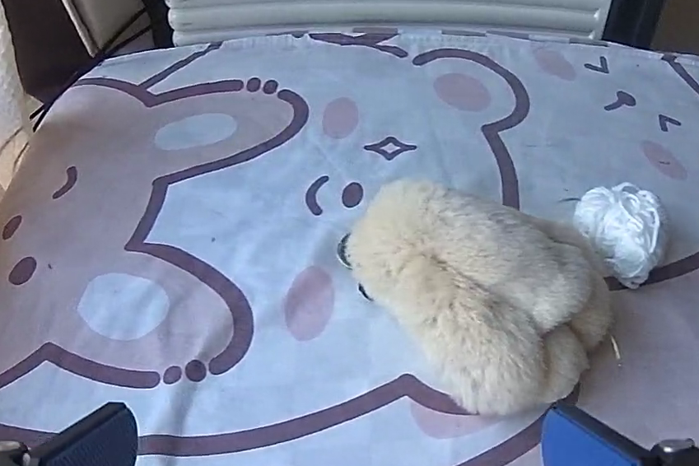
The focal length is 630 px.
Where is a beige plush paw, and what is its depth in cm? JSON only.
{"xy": [477, 295], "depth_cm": 29.4}
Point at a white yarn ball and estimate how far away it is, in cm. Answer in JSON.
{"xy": [623, 230], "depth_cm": 34.9}
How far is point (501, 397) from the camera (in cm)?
29.5
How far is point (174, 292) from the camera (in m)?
0.377
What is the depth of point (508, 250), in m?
0.296
